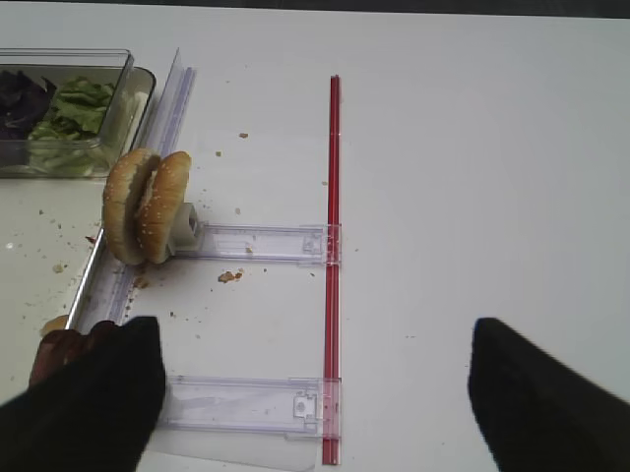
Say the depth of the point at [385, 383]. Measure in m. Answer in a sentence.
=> From the viewpoint of this photo, the point at [385, 383] is 0.34 m away.
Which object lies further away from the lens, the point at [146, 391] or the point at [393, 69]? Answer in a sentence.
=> As for the point at [146, 391] and the point at [393, 69], the farther away is the point at [393, 69].
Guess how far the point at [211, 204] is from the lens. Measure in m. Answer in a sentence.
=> From the lens, the point at [211, 204] is about 0.43 m away.
